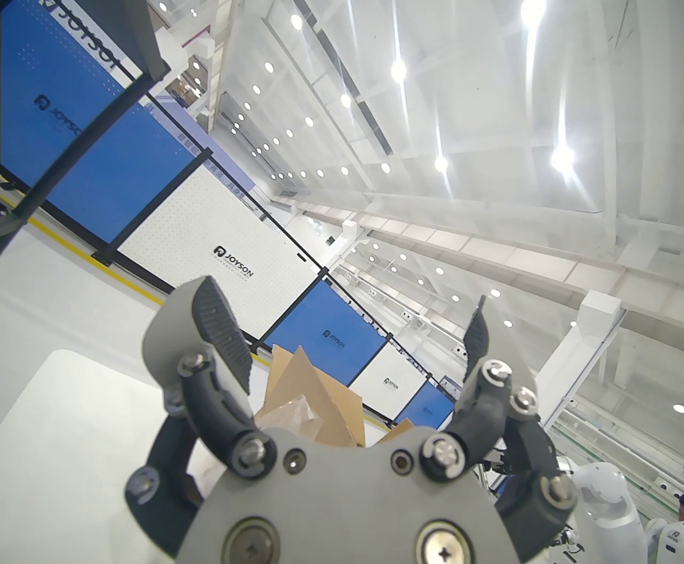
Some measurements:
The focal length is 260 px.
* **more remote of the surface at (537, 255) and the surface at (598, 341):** the surface at (537, 255)
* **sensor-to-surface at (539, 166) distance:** 6.64 meters
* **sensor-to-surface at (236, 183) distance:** 2.15 meters
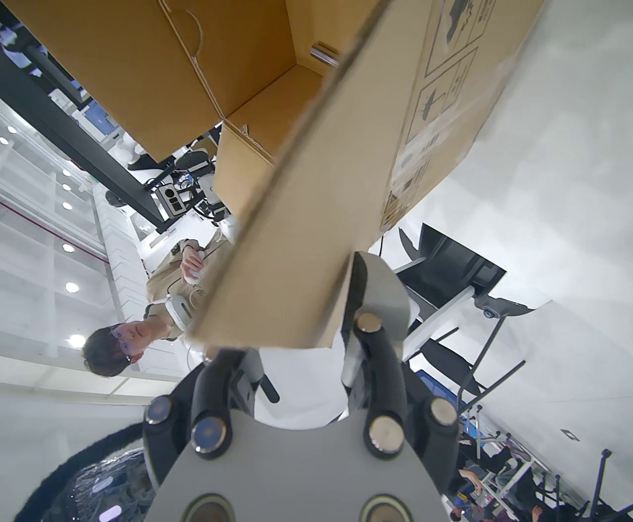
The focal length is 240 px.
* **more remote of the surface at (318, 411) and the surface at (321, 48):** the surface at (318, 411)
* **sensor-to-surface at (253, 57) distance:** 0.32 meters
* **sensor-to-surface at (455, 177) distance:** 0.29 meters
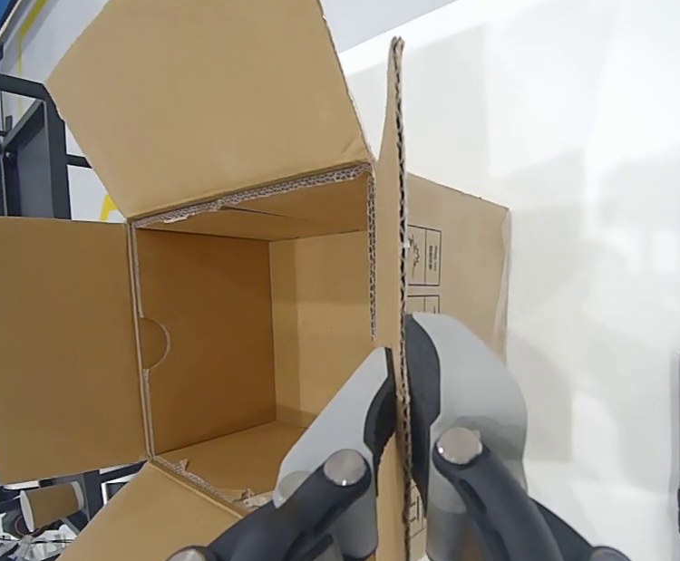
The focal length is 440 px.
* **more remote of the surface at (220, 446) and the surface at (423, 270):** the surface at (220, 446)
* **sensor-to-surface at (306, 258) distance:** 0.49 meters
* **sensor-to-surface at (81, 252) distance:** 0.42 meters
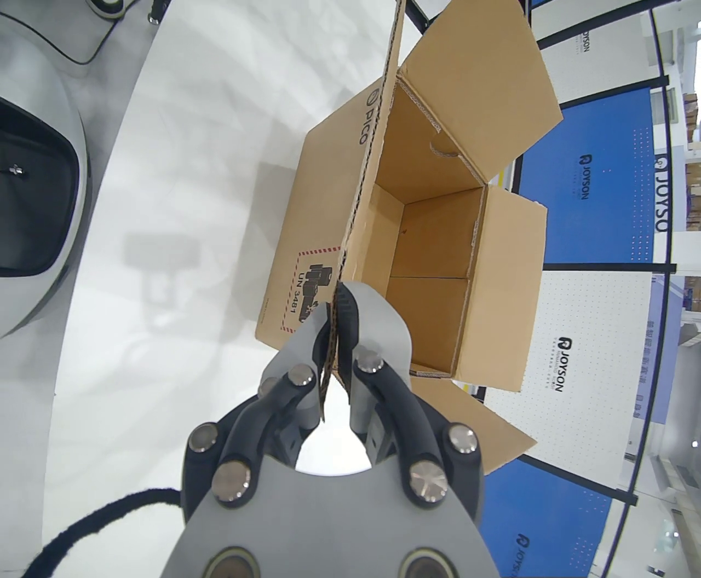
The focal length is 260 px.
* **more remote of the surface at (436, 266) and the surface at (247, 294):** the surface at (436, 266)
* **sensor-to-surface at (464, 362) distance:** 0.35 meters
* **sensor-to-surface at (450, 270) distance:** 0.38 meters
